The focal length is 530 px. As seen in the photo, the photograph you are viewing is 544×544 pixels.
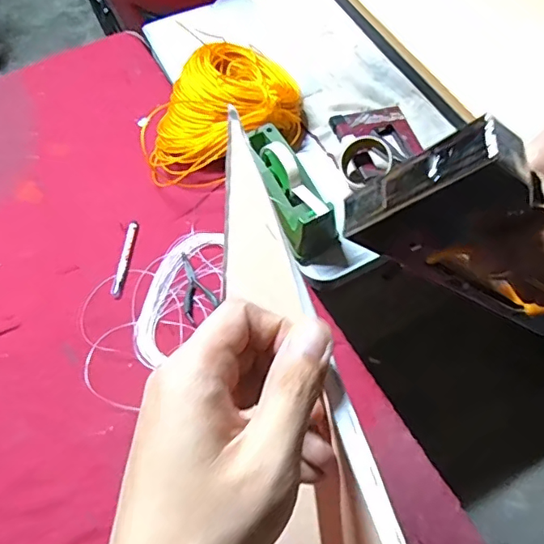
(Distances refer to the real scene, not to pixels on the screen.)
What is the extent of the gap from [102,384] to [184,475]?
1.899 ft

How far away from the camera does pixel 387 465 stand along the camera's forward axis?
63.8 centimetres

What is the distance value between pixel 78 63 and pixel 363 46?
567 mm

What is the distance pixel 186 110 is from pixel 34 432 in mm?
547

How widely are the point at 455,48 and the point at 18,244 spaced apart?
1.02 metres

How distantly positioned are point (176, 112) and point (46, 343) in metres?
0.43

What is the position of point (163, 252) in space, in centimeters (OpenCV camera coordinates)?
(-16.7, -3.1, 81.9)

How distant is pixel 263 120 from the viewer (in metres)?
0.86

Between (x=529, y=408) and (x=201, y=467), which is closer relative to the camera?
(x=201, y=467)

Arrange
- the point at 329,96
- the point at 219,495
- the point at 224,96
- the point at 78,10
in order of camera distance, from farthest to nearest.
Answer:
the point at 78,10
the point at 329,96
the point at 224,96
the point at 219,495

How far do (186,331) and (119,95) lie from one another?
1.678ft

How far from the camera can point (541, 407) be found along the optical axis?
1375 millimetres

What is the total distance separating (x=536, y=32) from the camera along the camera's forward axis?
43.97 inches

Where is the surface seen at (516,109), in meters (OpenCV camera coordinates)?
(0.559, -0.370, 1.211)

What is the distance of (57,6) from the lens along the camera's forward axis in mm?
2345

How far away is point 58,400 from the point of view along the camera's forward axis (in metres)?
0.71

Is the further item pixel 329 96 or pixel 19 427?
pixel 329 96

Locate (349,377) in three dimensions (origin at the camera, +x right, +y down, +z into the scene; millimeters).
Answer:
(100, 137, 689)

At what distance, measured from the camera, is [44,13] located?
232.0 cm

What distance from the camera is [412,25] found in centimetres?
122.3

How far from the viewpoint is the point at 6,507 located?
641 millimetres

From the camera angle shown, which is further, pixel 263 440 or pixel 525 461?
pixel 525 461

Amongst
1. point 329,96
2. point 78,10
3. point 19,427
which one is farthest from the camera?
point 78,10
